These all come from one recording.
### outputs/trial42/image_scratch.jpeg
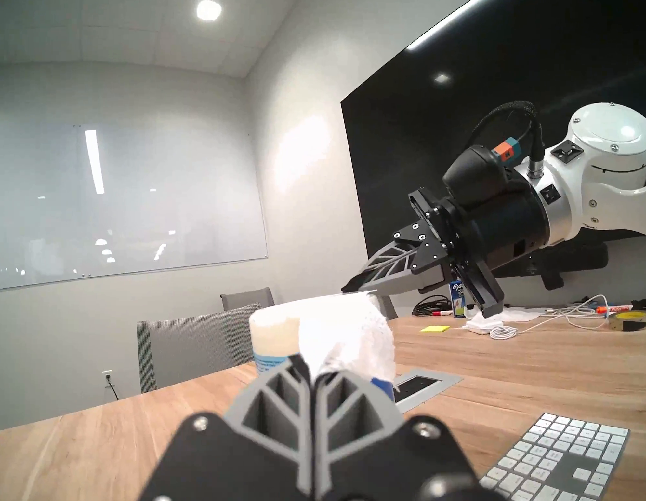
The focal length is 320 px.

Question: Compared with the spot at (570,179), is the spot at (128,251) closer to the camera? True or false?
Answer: False

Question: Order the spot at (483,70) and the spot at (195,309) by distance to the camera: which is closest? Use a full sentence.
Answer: Looking at the spot at (483,70) and the spot at (195,309), the camera sits closer to the spot at (483,70).

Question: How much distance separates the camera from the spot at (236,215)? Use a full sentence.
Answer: The distance between the lens and the spot at (236,215) is 2.89 meters.

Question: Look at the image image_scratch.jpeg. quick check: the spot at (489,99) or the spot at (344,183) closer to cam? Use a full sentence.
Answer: Of the spot at (489,99) and the spot at (344,183), the one in front from the camera's view is the spot at (489,99).

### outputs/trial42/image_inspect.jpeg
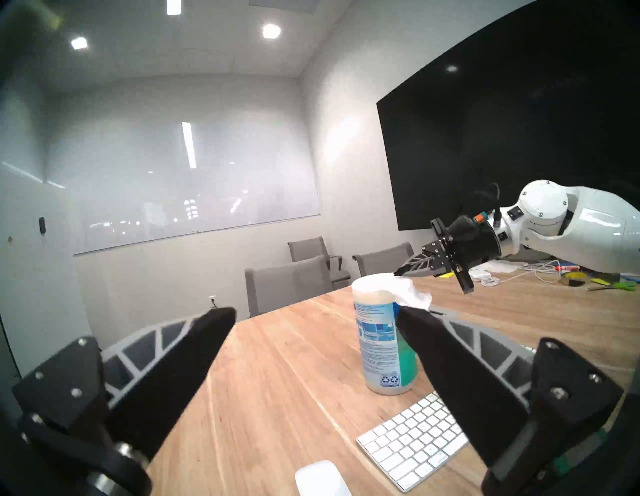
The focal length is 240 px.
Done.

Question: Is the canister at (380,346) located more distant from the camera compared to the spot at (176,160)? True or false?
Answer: False

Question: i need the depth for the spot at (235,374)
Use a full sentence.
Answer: In this image, the depth of the spot at (235,374) is roughly 0.59 meters.

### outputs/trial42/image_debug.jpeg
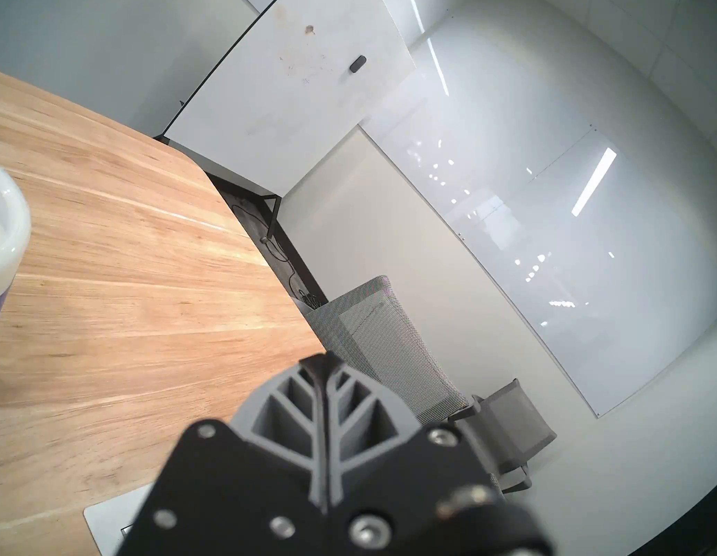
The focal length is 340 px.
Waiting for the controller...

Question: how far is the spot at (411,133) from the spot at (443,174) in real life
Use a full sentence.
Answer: The spot at (411,133) lies at a distance from the spot at (443,174) of about 0.45 meters.

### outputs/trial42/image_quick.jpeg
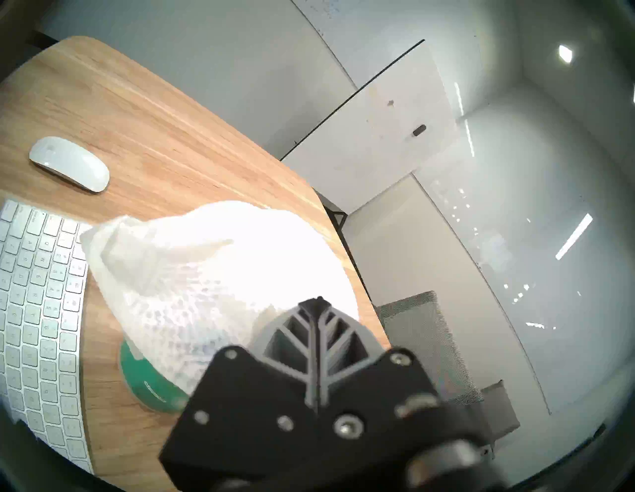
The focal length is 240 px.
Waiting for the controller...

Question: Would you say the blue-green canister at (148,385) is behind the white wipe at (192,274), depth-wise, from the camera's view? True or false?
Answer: True

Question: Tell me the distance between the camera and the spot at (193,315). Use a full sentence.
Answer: The distance between the camera and the spot at (193,315) comes out to 0.10 meters.

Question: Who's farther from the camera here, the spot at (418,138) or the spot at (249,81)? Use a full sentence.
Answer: Out of the spot at (418,138) and the spot at (249,81), the one further from the camera is the spot at (418,138).

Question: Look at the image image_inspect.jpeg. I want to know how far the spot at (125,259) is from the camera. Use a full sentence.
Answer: The camera depth at the spot at (125,259) is 2.25 meters.

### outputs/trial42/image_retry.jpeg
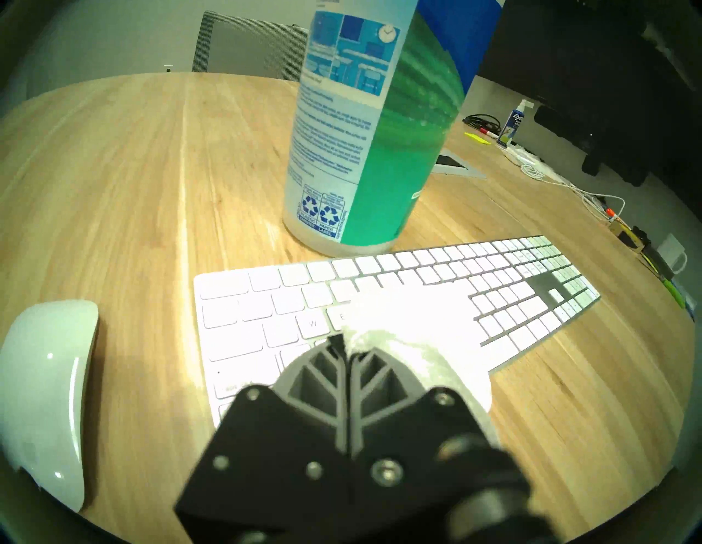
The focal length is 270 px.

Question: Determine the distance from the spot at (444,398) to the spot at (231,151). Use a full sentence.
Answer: The Euclidean distance from the spot at (444,398) to the spot at (231,151) measures 0.33 meters.

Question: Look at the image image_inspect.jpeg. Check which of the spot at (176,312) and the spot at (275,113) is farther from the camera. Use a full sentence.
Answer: Of the spot at (176,312) and the spot at (275,113), the one with the larger depth is the spot at (275,113).

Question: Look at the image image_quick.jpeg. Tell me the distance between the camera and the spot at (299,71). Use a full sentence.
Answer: Measured from the camera, the spot at (299,71) is 1.74 meters away.

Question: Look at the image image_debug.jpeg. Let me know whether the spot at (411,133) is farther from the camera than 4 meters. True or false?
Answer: False

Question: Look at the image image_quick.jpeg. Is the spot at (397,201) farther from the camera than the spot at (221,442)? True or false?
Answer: True

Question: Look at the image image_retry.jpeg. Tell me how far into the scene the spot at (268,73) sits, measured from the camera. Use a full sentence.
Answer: The spot at (268,73) is at a depth of 0.86 meters.

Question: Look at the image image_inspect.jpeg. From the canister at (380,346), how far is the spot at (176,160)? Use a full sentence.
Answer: The straight-line distance between the canister at (380,346) and the spot at (176,160) is 2.82 meters.

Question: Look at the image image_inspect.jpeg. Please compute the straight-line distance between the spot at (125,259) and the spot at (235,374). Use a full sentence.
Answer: The segment joining the spot at (125,259) and the spot at (235,374) has a length of 2.43 meters.

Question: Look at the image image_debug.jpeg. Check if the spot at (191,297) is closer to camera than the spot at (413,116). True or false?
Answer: True

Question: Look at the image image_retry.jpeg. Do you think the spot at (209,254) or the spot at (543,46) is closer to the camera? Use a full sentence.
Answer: Between the spot at (209,254) and the spot at (543,46), the one that comes first in depth is the spot at (209,254).

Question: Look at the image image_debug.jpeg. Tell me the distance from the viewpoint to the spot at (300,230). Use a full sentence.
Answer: From the lens, the spot at (300,230) is about 3.00 meters away.

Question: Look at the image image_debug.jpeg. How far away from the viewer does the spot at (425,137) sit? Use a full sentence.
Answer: Looking through the camera, the spot at (425,137) is about 2.64 meters away.

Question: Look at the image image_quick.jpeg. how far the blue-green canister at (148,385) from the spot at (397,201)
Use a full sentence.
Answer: The direct distance between the blue-green canister at (148,385) and the spot at (397,201) works out to 2.97 meters.

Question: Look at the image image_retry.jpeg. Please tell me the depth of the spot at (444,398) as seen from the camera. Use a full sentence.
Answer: From where the picture was taken, the spot at (444,398) is about 0.07 meters away.

